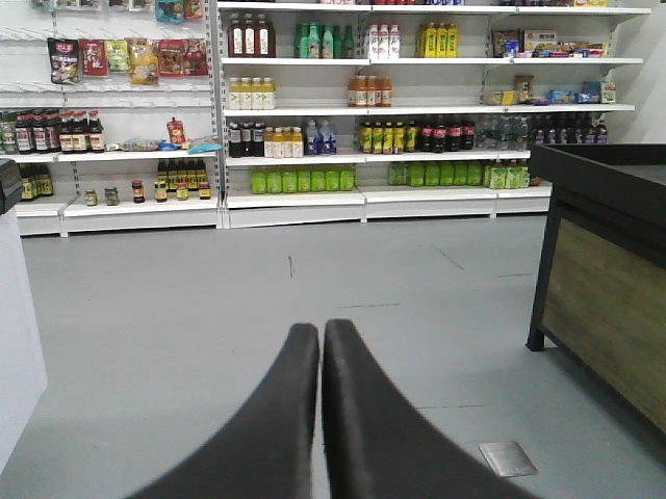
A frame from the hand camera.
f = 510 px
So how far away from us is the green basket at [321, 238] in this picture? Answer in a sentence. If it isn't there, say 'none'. none
